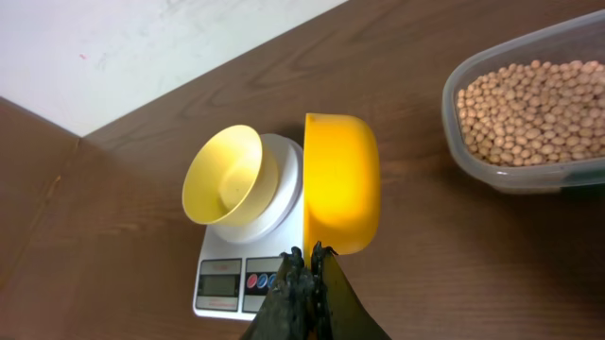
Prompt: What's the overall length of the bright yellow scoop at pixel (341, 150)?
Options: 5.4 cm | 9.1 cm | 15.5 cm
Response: 5.4 cm

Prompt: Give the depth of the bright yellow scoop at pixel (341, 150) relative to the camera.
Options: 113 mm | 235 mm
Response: 113 mm

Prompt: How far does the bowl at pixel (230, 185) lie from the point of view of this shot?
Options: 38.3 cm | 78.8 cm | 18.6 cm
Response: 38.3 cm

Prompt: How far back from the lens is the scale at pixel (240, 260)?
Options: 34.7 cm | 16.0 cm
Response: 34.7 cm

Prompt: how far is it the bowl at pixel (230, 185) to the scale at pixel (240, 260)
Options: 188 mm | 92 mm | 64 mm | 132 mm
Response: 92 mm

